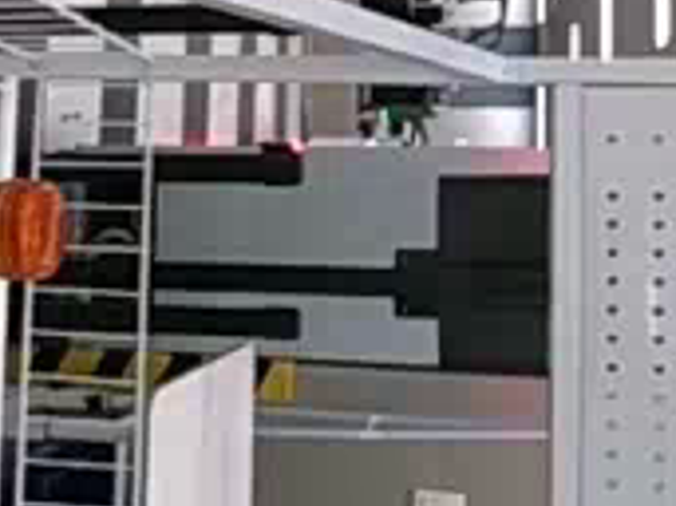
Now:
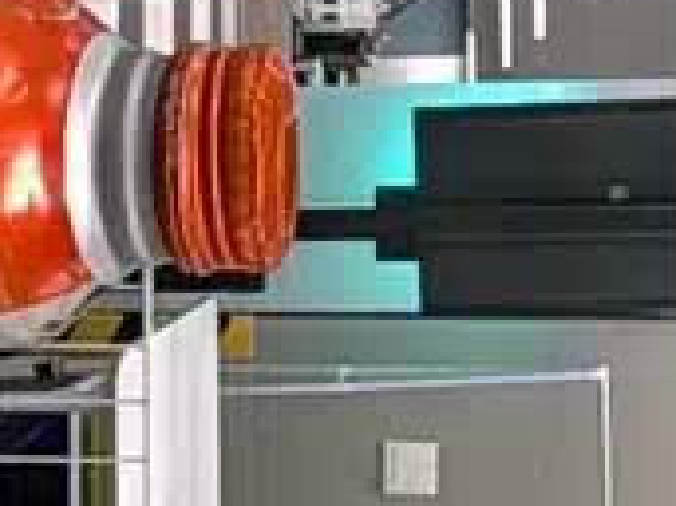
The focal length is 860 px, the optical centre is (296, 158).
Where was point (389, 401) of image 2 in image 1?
[419, 450]
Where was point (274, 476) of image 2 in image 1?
out of view
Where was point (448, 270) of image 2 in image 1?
[464, 328]
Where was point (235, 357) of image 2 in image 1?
[276, 401]
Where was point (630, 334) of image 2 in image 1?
hidden
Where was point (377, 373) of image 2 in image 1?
[403, 423]
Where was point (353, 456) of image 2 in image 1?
[387, 503]
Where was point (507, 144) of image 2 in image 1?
[521, 213]
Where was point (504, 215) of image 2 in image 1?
[514, 279]
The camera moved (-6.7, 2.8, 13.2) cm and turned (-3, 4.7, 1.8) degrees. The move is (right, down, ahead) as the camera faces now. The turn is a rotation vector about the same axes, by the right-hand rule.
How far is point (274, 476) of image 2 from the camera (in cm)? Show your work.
Same point in image 1: out of view, so can't triangulate
Estimated depth ~ 199.6 cm
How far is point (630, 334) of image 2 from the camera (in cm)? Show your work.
Same point in image 1: hidden, so can't triangulate
Estimated depth ~ 188.7 cm
